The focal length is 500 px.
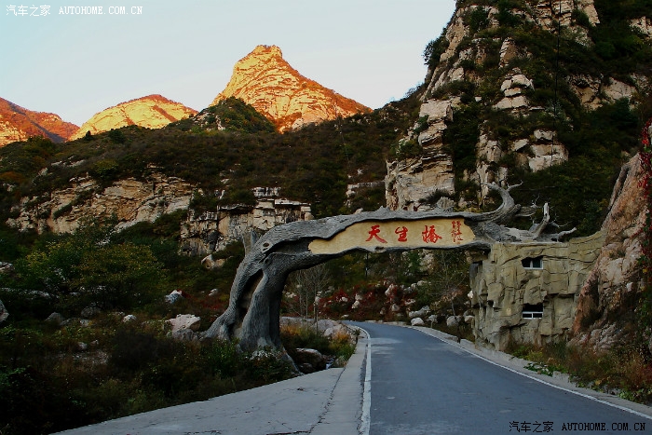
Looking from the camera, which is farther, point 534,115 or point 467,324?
point 534,115

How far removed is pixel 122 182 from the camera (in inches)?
1939

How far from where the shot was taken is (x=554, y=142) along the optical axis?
3256 cm

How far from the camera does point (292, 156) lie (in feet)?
191

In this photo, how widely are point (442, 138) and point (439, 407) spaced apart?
30920 millimetres

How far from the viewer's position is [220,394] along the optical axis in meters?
9.37

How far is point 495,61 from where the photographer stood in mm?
39938

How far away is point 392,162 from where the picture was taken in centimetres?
4119

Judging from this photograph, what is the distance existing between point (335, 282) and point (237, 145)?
85.2 ft

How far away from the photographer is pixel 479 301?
16.2 m

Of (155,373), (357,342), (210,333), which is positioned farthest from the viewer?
(357,342)

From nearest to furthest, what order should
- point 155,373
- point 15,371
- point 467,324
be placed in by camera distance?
point 15,371, point 155,373, point 467,324

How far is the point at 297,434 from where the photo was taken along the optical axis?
18.8 feet

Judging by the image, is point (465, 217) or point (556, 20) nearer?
point (465, 217)

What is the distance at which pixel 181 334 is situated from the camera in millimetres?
13125

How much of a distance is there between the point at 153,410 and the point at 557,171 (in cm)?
3012

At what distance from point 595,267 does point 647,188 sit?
13.3 ft

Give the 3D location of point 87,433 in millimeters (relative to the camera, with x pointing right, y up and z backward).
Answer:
(-2748, -2486, -5695)

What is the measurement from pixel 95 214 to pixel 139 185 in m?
5.19

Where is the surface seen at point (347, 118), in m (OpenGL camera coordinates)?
(2.98, 13.45, -67.44)

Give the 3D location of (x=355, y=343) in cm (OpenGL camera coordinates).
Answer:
(116, -499, -1964)

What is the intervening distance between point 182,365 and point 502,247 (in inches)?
375

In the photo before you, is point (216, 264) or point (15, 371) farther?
point (216, 264)
